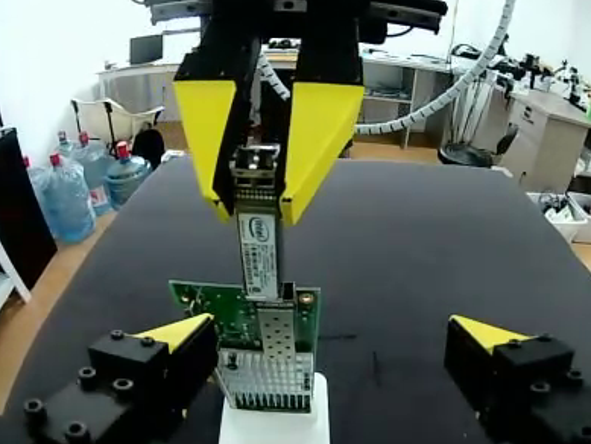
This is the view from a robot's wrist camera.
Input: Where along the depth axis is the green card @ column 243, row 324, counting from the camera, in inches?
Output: About 5.6in
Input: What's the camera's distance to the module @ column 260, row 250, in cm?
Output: About 11.1cm
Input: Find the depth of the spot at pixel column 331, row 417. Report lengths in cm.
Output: About 21.5cm
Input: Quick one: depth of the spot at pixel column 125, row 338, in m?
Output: About 0.078m
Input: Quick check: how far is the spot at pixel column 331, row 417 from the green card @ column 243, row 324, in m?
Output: About 0.136m
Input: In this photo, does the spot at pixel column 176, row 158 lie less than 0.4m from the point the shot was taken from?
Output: No
